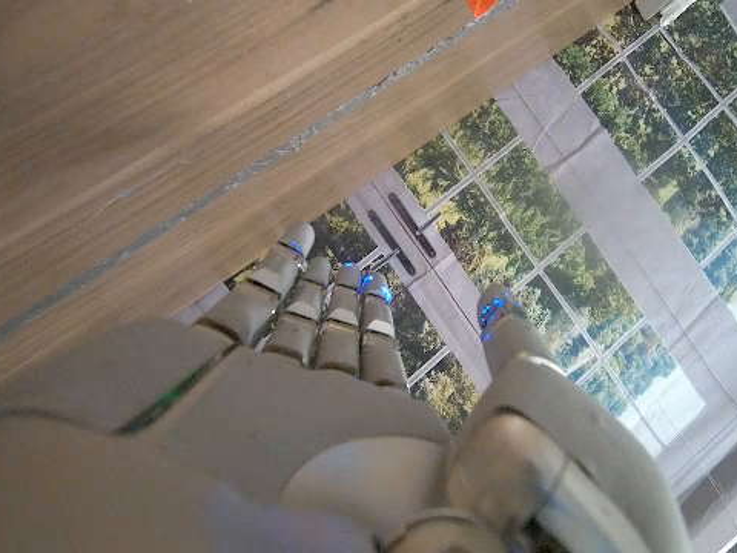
**Question:** Estimate the camera's range to the spot at column 301, row 122. Give it in cm.
**Answer:** Around 30.1 centimetres.

**Question:** From where this photo was taken, how far away is the spot at column 610, row 264 in cm?
**Answer:** Around 58.2 centimetres.

**Question:** Tell me how far into the scene the spot at column 524, row 192 sits, measured from the camera. Give it in cm.
**Answer:** Around 59.2 centimetres.

**Question:** What depth does the camera see the spot at column 613, row 254 at in cm?
**Answer:** Around 58.4 centimetres.

**Question:** What's the depth to the spot at column 700, row 351 in cm?
**Answer:** Around 56.9 centimetres.

**Question:** Depth reading at the spot at column 639, row 80 in cm?
**Answer:** Around 61.5 centimetres.

